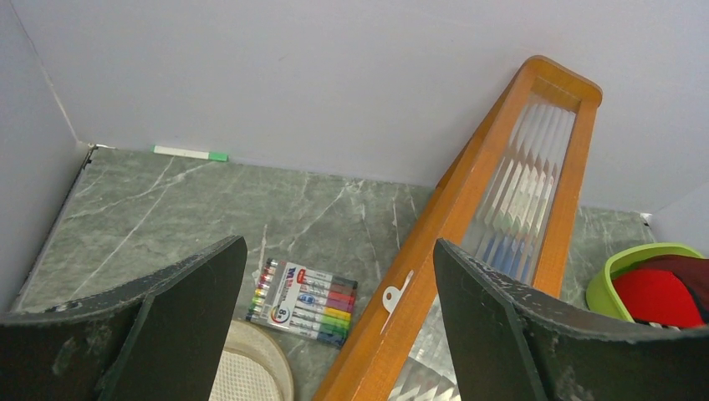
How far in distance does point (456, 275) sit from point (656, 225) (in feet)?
3.225

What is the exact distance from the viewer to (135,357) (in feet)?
0.248

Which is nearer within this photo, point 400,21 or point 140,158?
point 400,21

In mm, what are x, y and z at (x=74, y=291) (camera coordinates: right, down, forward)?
(-360, 114, 461)

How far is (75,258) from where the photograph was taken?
1.582 feet

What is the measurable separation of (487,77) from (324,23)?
24.2 centimetres

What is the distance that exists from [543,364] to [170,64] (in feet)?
1.807

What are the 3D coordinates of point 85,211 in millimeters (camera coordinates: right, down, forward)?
(-391, 13, 521)

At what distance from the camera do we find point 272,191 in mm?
614

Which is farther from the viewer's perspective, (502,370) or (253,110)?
(253,110)

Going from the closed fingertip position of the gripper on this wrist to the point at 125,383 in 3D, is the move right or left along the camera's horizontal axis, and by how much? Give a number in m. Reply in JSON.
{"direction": "left", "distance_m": 0.040}

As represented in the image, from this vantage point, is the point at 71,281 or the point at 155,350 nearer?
the point at 155,350

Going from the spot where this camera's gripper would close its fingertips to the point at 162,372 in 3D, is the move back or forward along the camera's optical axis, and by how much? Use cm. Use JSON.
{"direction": "back", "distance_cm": 6.3}

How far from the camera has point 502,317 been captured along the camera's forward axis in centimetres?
8.2

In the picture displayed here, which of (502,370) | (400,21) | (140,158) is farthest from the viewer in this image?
(140,158)

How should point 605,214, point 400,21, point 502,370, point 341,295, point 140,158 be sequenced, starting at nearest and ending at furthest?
point 502,370 < point 400,21 < point 341,295 < point 140,158 < point 605,214

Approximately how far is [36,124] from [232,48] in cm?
28.5

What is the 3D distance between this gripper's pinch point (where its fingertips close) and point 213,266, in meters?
0.051

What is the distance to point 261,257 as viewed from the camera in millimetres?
544

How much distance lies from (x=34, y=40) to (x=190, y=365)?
563 mm

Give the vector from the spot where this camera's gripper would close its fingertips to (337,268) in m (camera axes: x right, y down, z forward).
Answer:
(-0.019, 0.085, 0.412)

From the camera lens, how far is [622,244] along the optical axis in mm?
751

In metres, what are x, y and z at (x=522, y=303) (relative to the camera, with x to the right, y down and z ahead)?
(0.038, 0.023, 0.082)

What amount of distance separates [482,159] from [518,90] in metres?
0.144

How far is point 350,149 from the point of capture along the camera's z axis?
62.3 cm

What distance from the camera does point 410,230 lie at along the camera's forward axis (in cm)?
63.4

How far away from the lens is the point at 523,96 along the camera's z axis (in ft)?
1.381
